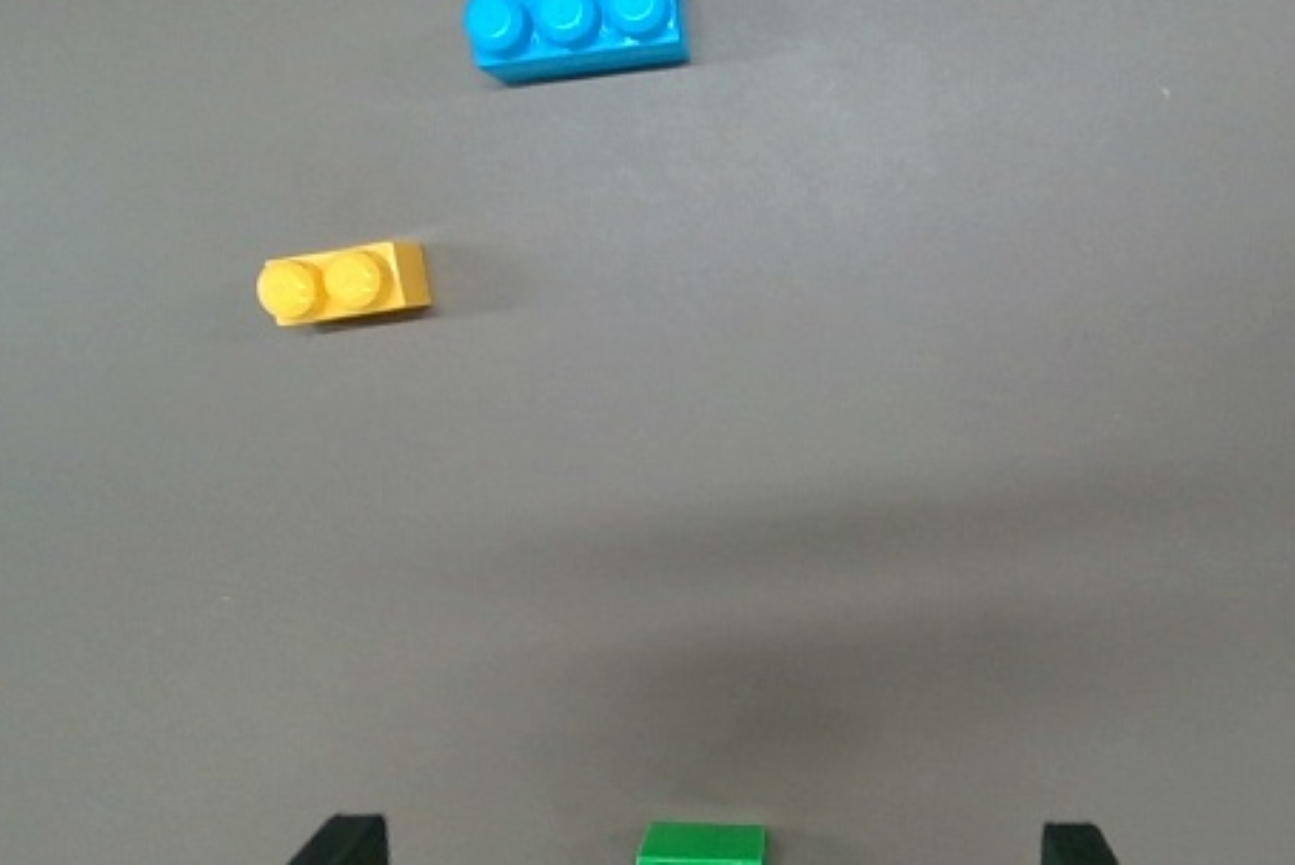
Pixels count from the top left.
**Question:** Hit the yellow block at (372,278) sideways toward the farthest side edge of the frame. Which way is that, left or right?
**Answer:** Right.

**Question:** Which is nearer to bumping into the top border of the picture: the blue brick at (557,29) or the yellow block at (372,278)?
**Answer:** The blue brick.

